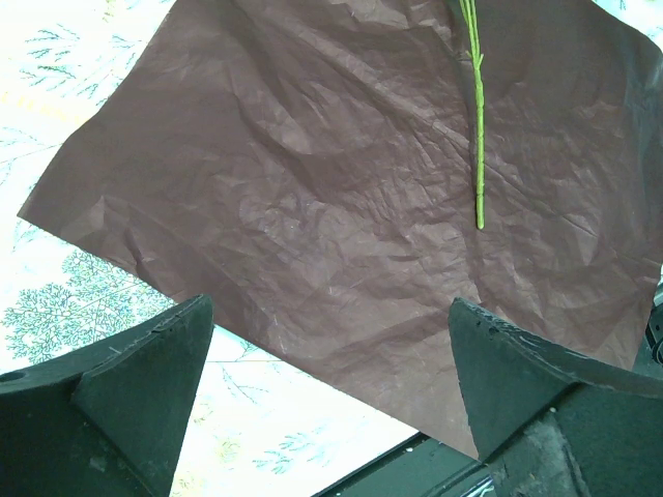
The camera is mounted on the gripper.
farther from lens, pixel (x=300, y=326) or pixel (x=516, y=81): pixel (x=516, y=81)
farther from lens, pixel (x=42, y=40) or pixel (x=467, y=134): pixel (x=467, y=134)
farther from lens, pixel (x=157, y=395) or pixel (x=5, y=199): pixel (x=5, y=199)
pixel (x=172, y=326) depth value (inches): 4.4
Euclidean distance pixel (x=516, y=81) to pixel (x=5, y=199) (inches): 18.9
